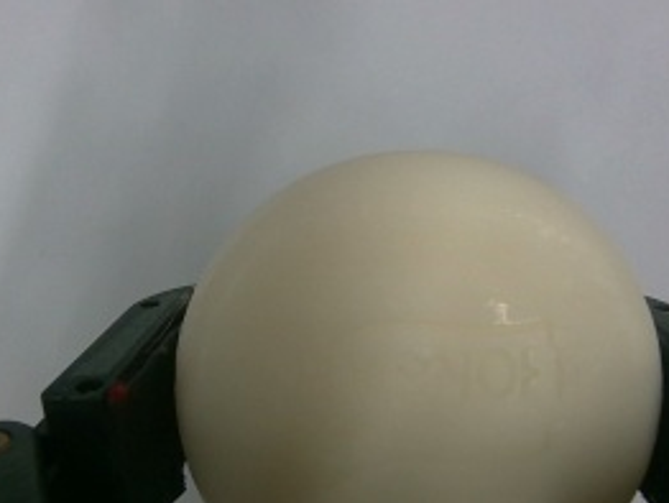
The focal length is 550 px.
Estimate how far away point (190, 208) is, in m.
0.161
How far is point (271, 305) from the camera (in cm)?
7.1
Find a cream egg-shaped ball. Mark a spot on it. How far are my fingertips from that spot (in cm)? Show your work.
Where the fingertips would meet: at (397, 338), depth: about 11.2 cm
Cream egg-shaped ball: at (420, 351), depth: about 6.7 cm
Ahead = object depth - fingertip depth = 6.7 - 11.2 = -4.5 cm
Right of the fingertips: about -0.2 cm
Down from the fingertips: about -0.1 cm
Total distance = sqrt(ahead^2 + right^2 + down^2) = sqrt((-4.5)^2 + (-0.2)^2 + (-0.1)^2) = 4.5 cm
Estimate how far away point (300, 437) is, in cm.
7.0
